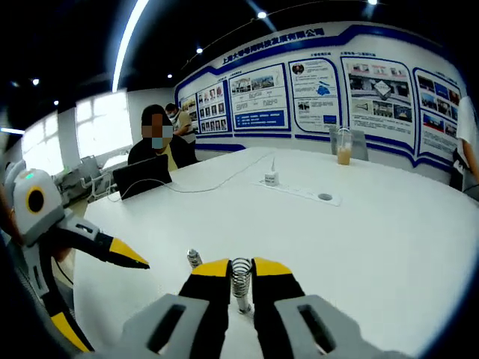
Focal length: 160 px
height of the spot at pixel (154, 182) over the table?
~2.0 centimeters.
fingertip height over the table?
~8.6 centimeters.
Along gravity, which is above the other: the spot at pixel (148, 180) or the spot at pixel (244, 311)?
The spot at pixel (148, 180).
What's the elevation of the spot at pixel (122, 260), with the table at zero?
~8.4 centimeters.
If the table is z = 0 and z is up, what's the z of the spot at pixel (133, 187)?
~2.6 centimeters.
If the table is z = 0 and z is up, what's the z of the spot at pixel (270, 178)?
~2.8 centimeters.
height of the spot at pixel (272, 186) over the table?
~0.0 centimeters.
